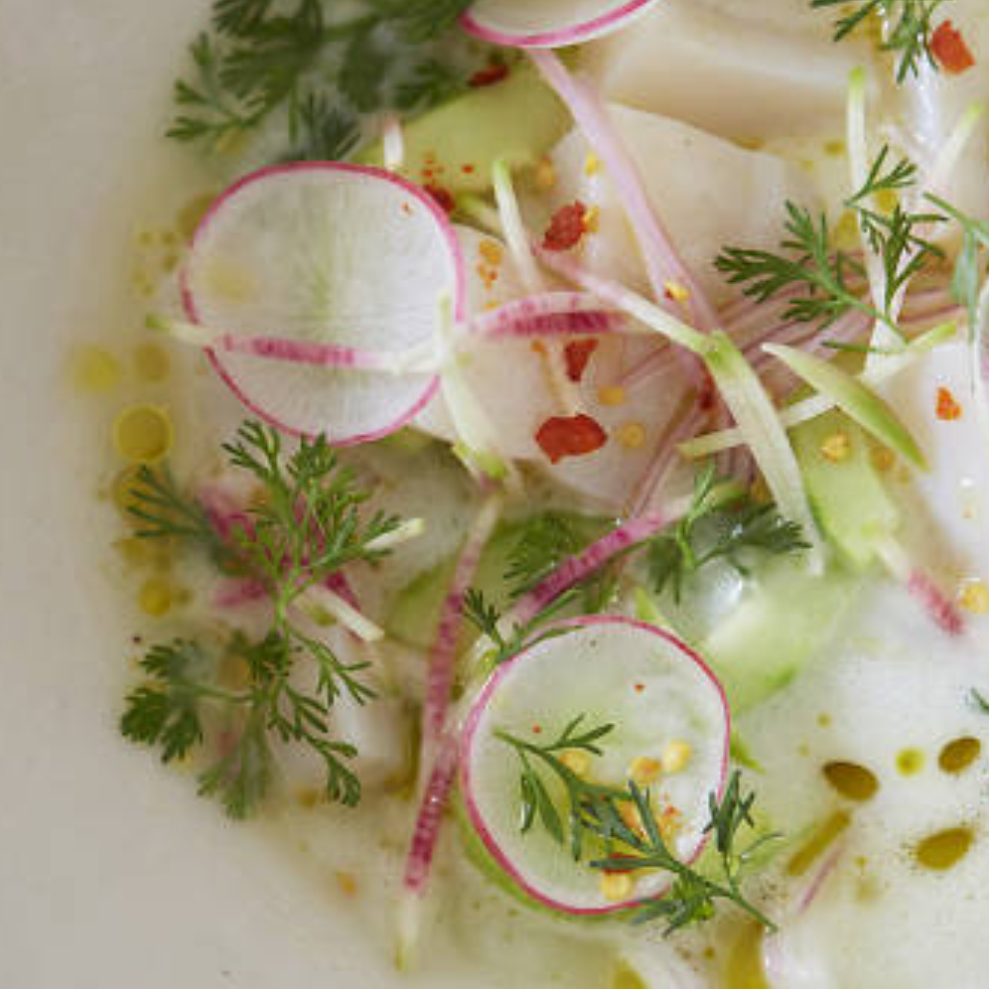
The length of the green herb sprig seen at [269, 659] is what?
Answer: 3.6 centimetres
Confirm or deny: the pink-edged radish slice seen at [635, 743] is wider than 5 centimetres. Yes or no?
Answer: No
